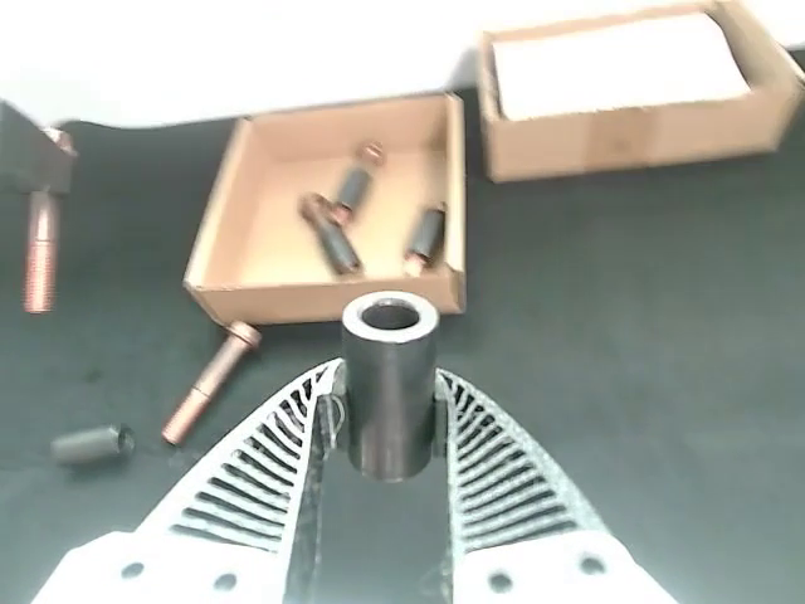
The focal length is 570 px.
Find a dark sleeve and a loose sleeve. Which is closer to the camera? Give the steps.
Dark sleeve: at (391, 403), depth ≈ 11.9 cm
Loose sleeve: at (92, 443), depth ≈ 30.1 cm
Compare the depths: 11.9 < 30.1
Closer: dark sleeve
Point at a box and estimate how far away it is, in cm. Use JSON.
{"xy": [316, 301], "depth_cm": 32.3}
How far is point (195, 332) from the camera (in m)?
0.356
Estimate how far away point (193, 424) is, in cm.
31.8
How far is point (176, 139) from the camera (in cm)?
48.1
